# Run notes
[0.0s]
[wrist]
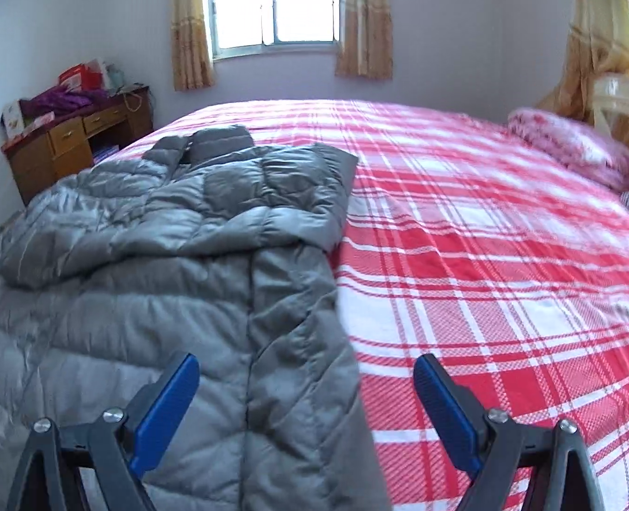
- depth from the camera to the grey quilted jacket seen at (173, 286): 18 centimeters
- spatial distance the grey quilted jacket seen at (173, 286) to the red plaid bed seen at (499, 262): 29 centimeters
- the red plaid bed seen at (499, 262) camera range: 24 centimeters
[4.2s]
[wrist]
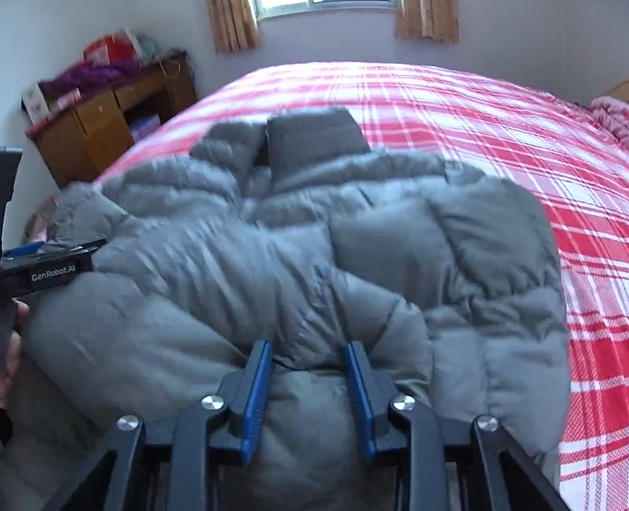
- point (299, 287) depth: 13 centimeters
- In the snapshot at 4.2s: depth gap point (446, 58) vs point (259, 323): 126 centimeters
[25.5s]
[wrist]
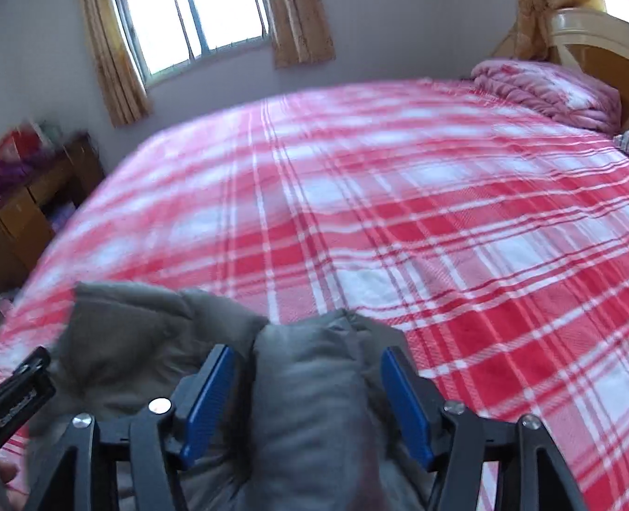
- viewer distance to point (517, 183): 32 centimeters
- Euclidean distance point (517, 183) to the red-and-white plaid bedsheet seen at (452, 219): 16 centimeters
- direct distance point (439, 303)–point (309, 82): 193 centimeters
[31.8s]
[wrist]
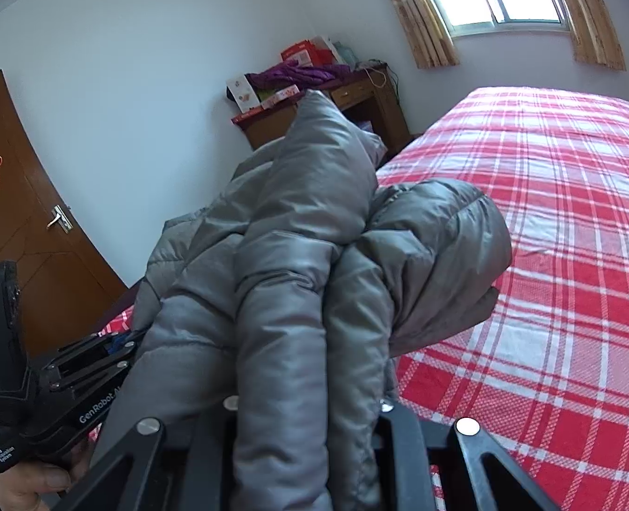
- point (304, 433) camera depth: 6 centimeters
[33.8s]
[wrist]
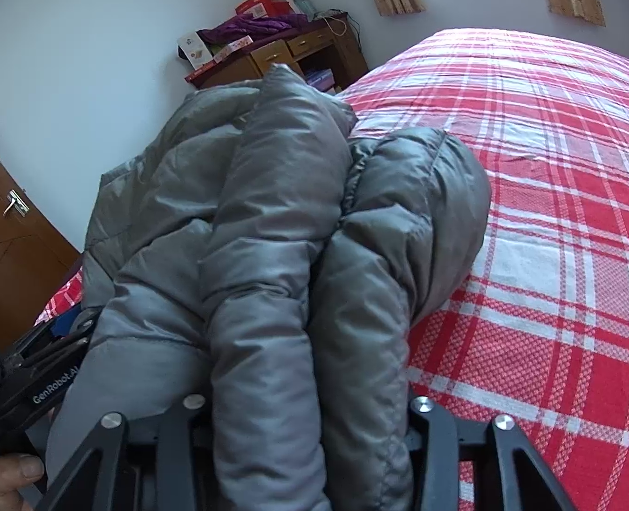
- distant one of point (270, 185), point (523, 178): Point (523, 178)
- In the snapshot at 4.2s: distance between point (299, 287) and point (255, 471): 8 centimeters
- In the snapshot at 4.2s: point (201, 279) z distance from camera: 13 centimeters
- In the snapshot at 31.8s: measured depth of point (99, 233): 126 centimeters
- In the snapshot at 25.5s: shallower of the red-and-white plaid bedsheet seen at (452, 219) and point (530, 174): The red-and-white plaid bedsheet seen at (452, 219)
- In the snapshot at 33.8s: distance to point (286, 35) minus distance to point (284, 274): 118 centimeters
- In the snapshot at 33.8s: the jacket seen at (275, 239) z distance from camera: 9 centimeters
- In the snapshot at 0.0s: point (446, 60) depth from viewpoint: 157 centimeters
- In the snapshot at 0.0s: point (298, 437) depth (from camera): 11 centimeters
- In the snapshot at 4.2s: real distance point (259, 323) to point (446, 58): 203 centimeters
